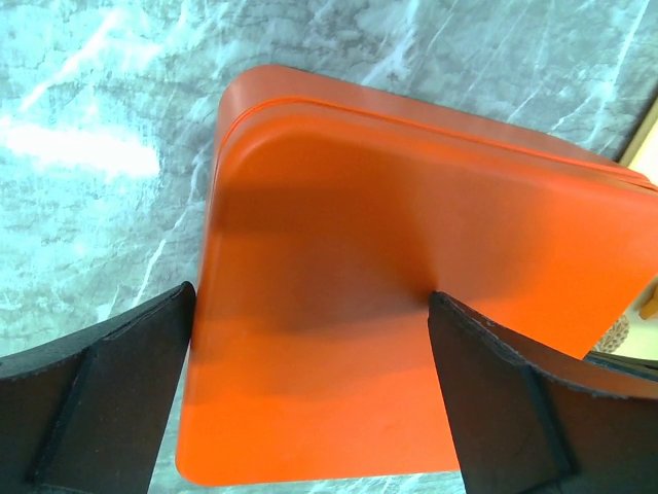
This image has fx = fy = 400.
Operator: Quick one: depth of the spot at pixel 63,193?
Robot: 17.1 cm from the camera.
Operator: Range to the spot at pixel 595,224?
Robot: I'd estimate 14.3 cm.
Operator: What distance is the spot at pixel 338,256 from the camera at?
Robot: Depth: 12.8 cm.
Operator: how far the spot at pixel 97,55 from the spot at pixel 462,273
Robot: ~15.6 cm
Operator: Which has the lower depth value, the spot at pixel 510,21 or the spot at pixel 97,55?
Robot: The spot at pixel 97,55 is closest.
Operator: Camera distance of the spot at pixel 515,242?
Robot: It's roughly 14.0 cm from the lens.
